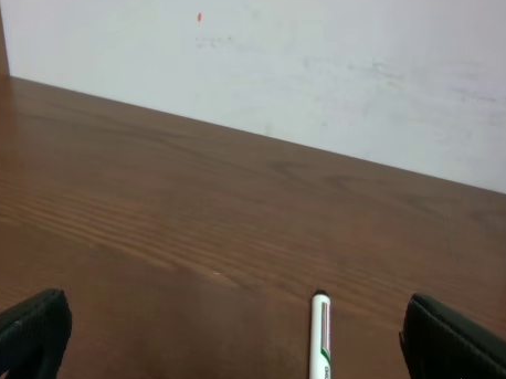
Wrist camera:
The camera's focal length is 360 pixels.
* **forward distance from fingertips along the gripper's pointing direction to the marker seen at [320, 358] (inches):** 4.2
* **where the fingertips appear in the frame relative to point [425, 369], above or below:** above
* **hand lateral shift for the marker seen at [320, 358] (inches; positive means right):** +2.5
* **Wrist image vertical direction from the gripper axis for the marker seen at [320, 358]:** down
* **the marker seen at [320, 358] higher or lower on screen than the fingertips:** lower
